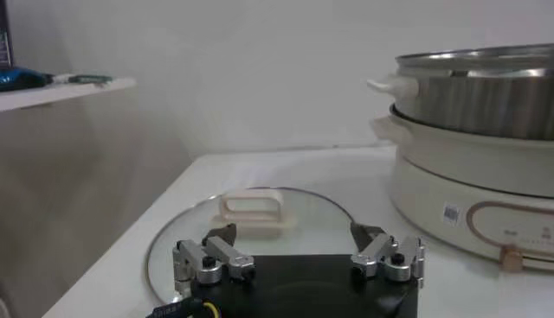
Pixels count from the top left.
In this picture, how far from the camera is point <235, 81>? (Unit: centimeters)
68.6 centimeters.
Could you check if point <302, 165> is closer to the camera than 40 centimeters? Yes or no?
No.
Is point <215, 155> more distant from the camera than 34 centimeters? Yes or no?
Yes.
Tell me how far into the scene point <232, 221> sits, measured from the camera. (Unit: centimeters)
38.3 centimeters.
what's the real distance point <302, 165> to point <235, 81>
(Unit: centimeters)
26.2 centimeters.
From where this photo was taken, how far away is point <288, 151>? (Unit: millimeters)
729 millimeters.
